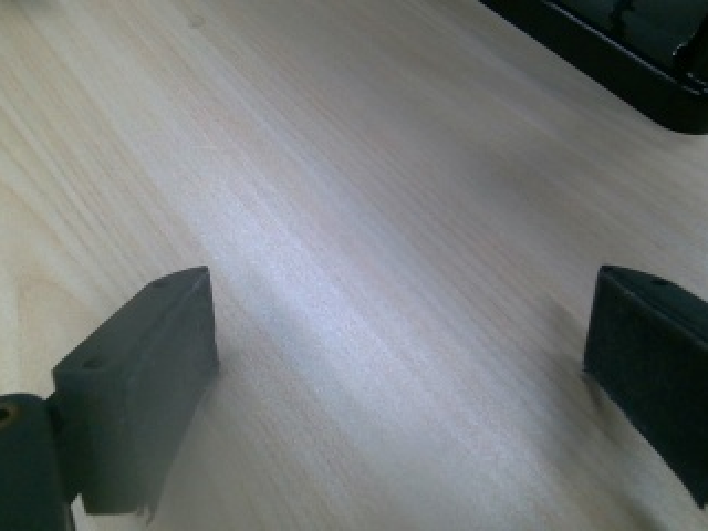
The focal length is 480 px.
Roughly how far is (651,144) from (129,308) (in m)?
0.135

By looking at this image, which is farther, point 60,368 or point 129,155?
point 129,155

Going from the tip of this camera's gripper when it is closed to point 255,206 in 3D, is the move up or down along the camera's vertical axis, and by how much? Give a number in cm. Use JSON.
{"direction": "up", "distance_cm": 2.1}

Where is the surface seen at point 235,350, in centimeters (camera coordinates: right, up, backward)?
(-2.6, -1.9, -10.5)

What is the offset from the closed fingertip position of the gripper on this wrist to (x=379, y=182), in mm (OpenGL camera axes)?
(-3, 28, -14)

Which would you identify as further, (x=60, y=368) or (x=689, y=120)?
(x=689, y=120)

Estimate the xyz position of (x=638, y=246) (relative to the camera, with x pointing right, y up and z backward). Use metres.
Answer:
(0.069, 0.005, -0.115)

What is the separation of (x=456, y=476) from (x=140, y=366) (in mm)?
62

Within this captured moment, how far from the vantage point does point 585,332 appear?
0.105m

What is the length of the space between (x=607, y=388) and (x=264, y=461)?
0.220 feet

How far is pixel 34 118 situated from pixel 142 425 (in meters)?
0.120

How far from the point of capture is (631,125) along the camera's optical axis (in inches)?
5.26

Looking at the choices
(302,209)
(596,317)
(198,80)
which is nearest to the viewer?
(596,317)

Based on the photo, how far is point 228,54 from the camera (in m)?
0.152

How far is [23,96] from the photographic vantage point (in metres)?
0.145

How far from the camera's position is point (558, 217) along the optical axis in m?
0.119

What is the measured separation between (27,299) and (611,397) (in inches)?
5.03

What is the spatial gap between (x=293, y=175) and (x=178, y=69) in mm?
58

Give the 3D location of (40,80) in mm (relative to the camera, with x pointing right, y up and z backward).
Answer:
(-97, 57, -148)

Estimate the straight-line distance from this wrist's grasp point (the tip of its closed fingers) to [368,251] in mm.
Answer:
12

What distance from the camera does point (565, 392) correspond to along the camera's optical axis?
0.099m

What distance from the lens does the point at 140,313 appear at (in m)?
0.072

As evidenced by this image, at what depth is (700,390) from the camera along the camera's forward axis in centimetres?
6.3

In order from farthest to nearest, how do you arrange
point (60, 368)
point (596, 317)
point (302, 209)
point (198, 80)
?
1. point (198, 80)
2. point (302, 209)
3. point (596, 317)
4. point (60, 368)

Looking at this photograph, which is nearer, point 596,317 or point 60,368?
point 60,368

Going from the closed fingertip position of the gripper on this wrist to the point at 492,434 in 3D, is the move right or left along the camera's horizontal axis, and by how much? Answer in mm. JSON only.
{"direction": "right", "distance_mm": 18}

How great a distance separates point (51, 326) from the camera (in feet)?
0.357
